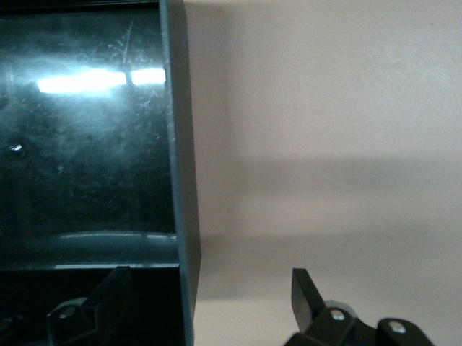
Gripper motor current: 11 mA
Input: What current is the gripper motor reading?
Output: 11 mA
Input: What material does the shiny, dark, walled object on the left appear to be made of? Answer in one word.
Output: Plastic
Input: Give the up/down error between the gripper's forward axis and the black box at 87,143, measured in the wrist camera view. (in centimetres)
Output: up 7.7 centimeters
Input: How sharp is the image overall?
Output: The image is somewhat soft and grainy.
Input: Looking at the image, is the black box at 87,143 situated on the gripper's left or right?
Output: left
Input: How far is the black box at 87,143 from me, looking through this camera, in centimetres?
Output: 23.5 centimeters
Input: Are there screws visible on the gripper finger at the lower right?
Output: Yes, screw heads are visible on it.
